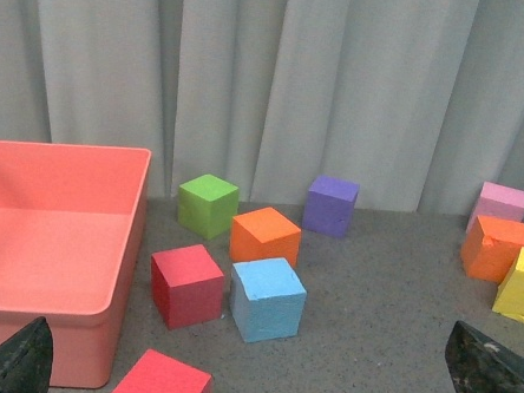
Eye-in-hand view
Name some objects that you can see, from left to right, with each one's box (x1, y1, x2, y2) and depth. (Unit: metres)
red cube: [151, 244, 224, 329], 0.472 m
green cube: [178, 175, 238, 240], 0.620 m
light blue cube: [230, 257, 307, 342], 0.459 m
orange cube: [230, 207, 301, 268], 0.558 m
purple cube: [302, 176, 360, 237], 0.648 m

